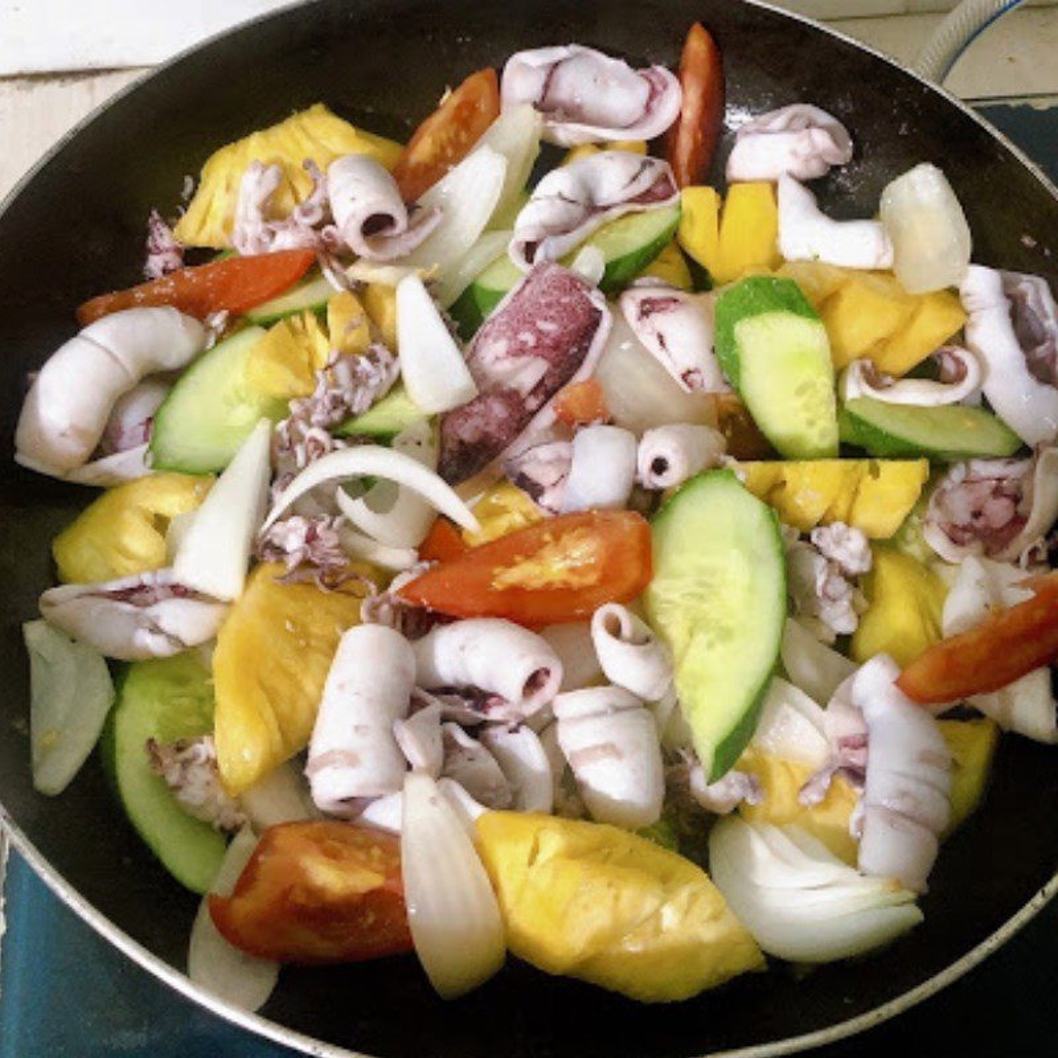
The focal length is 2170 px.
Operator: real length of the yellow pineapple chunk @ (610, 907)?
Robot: I'd put the yellow pineapple chunk @ (610, 907) at 6.9 centimeters.
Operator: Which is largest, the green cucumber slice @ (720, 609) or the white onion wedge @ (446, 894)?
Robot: It'd be the green cucumber slice.
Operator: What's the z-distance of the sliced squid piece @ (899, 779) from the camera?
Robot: Maybe 51.3 centimeters.
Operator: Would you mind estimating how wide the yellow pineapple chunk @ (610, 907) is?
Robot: Somewhere near 3.4 centimeters.
